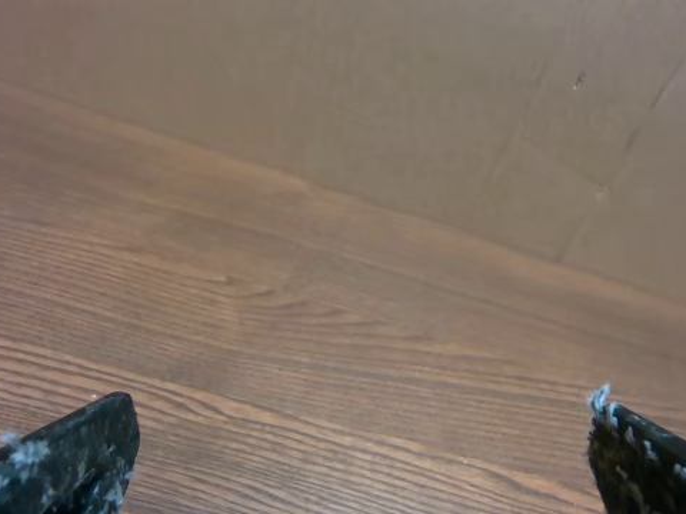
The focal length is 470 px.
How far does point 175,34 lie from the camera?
54.9cm

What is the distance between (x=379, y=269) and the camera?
1.573ft

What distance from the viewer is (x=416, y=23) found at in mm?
518

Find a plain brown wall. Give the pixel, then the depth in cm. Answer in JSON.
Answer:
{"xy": [485, 114], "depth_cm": 55.7}

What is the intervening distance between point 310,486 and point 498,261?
1.317 feet

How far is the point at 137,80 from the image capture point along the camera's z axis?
57.9cm

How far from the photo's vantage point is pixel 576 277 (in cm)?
60.6

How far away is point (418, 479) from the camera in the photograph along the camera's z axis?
0.928ft

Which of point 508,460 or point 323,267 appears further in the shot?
point 323,267

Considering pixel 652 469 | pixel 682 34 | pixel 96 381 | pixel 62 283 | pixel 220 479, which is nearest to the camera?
pixel 652 469

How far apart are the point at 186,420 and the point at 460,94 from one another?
462 mm

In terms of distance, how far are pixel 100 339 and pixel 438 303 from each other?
0.291m

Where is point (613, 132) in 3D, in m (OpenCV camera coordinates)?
(0.335, -0.155, 0.551)

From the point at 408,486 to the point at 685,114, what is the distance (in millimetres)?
549

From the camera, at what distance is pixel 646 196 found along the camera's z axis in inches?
23.00

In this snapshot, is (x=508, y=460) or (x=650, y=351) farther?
(x=650, y=351)

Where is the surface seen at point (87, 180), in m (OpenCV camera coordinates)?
(-0.243, -0.073, 0.458)

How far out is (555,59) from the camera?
520 mm
